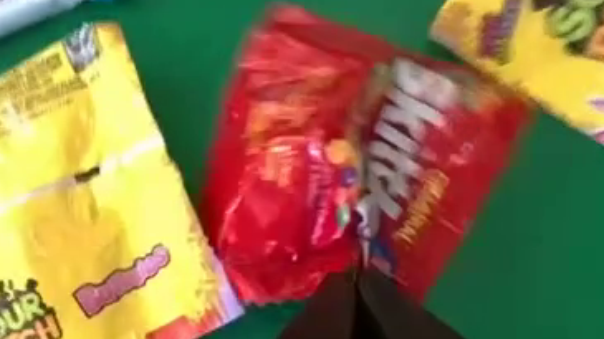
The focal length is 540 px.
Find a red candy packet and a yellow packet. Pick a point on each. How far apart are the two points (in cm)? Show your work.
Red candy packet: pixel (368, 131), depth ≈ 12.2 cm
Yellow packet: pixel (75, 267), depth ≈ 12.2 cm
Offset across the image ≈ 7.4 cm
Depth offset = 12.2 − 12.2 = 0.0 cm
Distance = √(offset across the image² + depth offset²) = √(7.4² + 0.0²) = 7.4 cm
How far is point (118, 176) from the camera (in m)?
0.127
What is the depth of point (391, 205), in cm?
12.1
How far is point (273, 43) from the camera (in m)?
0.131
